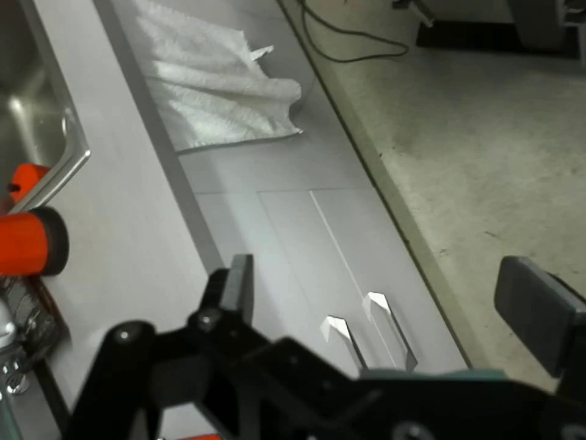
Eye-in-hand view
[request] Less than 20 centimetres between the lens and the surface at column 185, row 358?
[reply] yes
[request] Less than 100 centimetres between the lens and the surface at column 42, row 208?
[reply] yes
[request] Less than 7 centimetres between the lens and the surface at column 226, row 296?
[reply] no
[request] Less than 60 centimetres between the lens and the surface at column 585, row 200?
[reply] no
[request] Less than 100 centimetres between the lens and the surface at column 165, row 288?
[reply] yes
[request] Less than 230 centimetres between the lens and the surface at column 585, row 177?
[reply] yes
